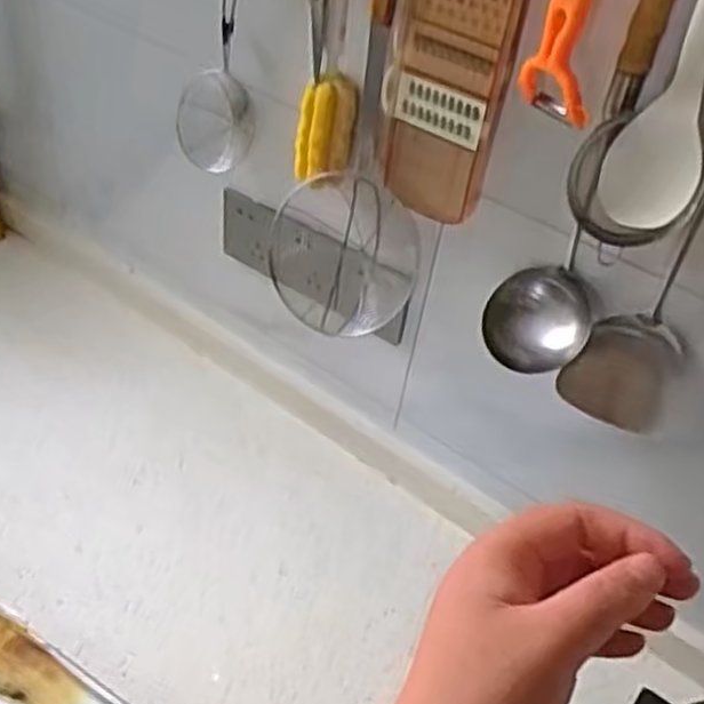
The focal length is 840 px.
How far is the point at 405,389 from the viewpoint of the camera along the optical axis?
96.0 centimetres

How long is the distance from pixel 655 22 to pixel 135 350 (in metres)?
0.75

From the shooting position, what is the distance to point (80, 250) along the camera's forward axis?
1.21m

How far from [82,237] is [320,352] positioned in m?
0.43

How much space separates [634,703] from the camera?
32.53 inches

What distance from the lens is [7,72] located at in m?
1.16

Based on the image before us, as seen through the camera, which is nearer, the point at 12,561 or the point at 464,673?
the point at 464,673

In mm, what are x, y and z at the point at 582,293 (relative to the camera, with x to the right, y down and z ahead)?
(197, -49, 732)

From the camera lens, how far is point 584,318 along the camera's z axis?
0.73 meters

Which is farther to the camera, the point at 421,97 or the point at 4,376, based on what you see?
the point at 4,376

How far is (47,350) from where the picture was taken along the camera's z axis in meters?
1.11

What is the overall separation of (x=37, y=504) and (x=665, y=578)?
2.453ft

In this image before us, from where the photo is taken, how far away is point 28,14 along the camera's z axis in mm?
1147

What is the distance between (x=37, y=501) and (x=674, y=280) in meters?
0.68

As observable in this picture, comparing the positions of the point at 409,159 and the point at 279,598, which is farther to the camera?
the point at 279,598

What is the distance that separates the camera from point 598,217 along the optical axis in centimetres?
65.9

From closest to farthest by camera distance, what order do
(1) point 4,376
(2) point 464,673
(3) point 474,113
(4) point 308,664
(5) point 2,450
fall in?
(2) point 464,673 → (3) point 474,113 → (4) point 308,664 → (5) point 2,450 → (1) point 4,376

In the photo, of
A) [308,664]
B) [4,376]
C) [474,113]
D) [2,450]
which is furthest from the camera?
[4,376]

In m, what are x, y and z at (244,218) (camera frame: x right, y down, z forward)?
(-0.128, -0.155, 0.989)

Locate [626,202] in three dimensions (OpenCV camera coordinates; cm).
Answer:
(20.3, -11.0, 63.9)

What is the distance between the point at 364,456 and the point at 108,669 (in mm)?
386

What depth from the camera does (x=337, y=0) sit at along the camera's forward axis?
0.73 metres

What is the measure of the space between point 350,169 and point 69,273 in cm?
56.2
